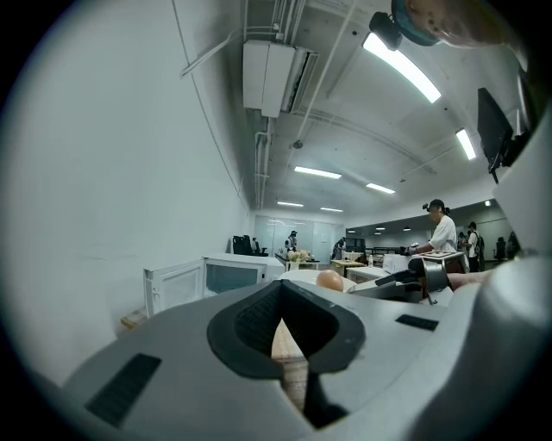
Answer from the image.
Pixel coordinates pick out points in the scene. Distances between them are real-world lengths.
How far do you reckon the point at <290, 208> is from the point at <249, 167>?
284.5 cm

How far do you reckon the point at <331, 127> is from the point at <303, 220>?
405.7 cm

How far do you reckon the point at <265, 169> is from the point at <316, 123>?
150.9 cm

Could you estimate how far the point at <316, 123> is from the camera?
231.8 cm

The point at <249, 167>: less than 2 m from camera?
no

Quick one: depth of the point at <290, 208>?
597.2 cm

